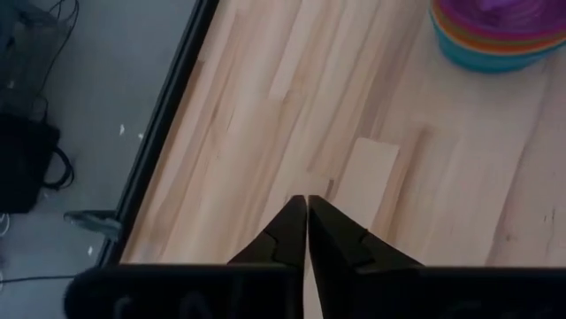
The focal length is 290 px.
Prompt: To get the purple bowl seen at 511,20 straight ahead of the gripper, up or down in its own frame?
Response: up

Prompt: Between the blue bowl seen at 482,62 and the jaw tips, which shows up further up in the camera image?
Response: the blue bowl seen at 482,62

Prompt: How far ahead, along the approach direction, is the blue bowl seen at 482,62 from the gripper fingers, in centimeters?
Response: 15.5 cm

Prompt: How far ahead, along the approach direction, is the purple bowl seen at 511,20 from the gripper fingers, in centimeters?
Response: 11.7 cm

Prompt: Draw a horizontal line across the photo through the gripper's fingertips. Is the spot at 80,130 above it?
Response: yes

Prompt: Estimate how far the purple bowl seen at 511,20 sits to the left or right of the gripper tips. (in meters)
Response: 0.143 m to the right

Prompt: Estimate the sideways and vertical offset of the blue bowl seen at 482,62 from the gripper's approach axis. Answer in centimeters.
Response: 15.4 cm to the right; 5.3 cm up

